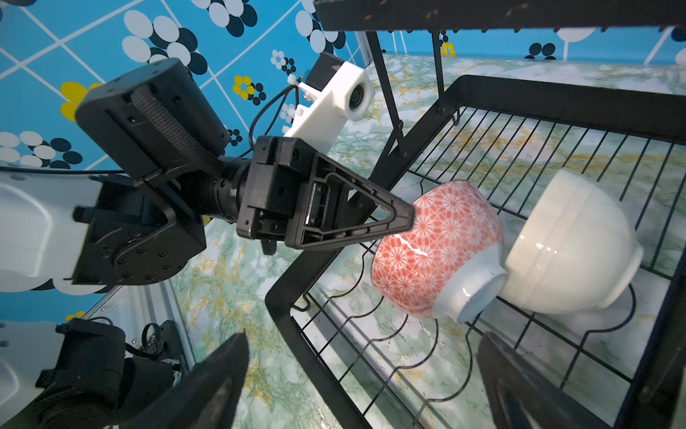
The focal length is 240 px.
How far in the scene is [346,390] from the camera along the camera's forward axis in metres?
0.252

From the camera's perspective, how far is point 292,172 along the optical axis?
0.542ft

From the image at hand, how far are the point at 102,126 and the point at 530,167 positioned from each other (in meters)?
0.418

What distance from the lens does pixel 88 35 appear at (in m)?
0.362

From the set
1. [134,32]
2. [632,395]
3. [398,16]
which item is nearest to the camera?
[398,16]

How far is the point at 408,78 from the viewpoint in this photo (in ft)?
1.778

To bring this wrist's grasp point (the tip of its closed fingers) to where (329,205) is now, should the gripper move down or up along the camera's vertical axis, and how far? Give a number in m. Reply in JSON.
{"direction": "up", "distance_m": 0.054}

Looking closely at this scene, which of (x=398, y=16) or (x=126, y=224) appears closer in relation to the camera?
(x=398, y=16)

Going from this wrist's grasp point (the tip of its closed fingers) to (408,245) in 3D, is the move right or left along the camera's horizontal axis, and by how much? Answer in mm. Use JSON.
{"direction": "right", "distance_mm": 37}

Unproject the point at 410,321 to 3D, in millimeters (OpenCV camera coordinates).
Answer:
(60, 116, 267)

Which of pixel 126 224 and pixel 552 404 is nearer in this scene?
pixel 552 404

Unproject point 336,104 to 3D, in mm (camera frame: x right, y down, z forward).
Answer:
(-16, -78, 191)

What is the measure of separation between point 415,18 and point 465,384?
0.269 meters

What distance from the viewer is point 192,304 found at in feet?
1.312

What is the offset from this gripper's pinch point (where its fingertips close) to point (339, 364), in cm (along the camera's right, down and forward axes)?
(-1.9, 11.0, 17.2)

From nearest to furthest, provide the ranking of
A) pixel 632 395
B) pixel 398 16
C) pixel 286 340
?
pixel 398 16
pixel 632 395
pixel 286 340

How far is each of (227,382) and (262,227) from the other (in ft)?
0.320

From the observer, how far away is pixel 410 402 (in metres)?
0.230

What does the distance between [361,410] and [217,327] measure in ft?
0.815

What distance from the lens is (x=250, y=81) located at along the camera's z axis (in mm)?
531

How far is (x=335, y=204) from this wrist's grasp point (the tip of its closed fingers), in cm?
10.9

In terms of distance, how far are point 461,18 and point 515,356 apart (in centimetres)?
13.3

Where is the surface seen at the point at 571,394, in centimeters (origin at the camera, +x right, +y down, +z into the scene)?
(17.5, 14.0, 19.4)

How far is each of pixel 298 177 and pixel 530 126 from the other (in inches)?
13.71

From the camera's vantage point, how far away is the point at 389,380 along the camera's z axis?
24.4cm

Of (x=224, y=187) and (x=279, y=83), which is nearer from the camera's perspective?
(x=224, y=187)

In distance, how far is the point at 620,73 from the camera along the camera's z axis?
0.363 metres
